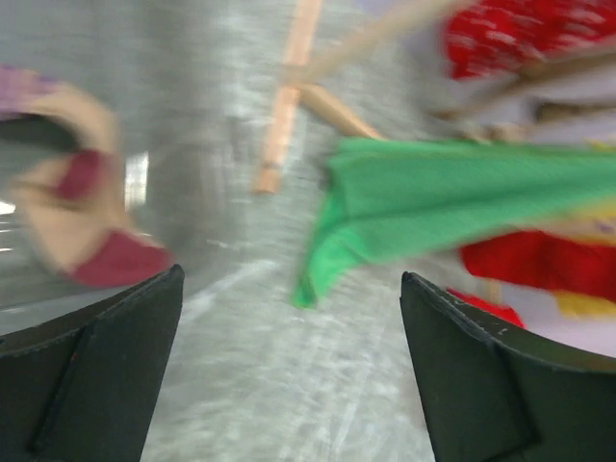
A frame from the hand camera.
Question: Is the fingertip distance to the red sock at (533, 259) shorter than 18 centimeters? Return a boolean.
Answer: False

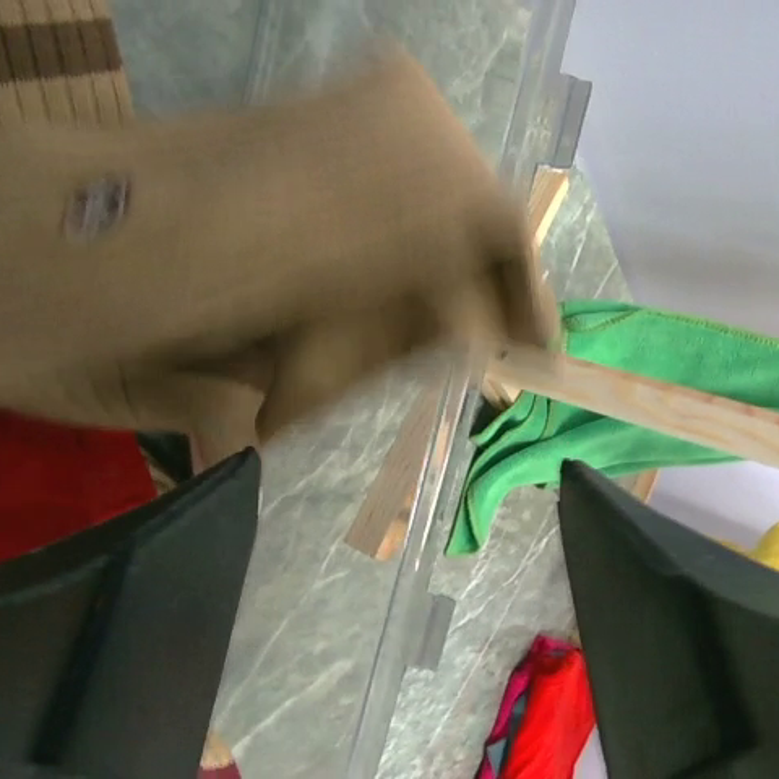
Question: Is the fingertip distance to the red cloth at (8, 482) shorter than 4 centimeters? Return a boolean.
Answer: False

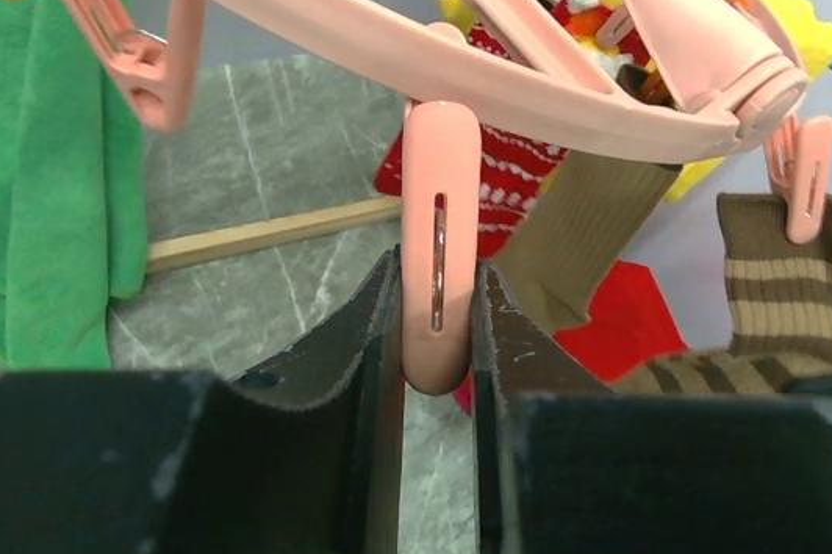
Question: Is the fingertip distance to the tan sock at (804, 301) shorter than 26 centimeters? Return a boolean.
Answer: True

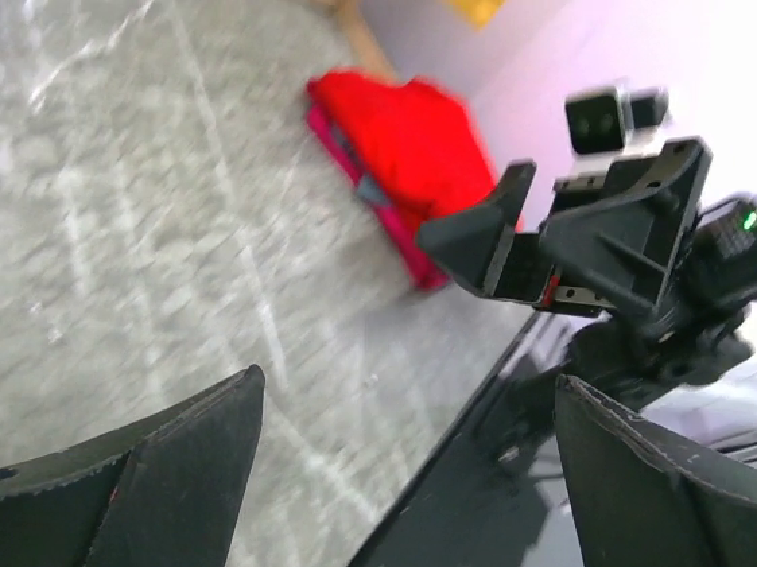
Question: Is the fingertip distance to the red cloth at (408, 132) shorter than 100 centimeters? Return a boolean.
Answer: True

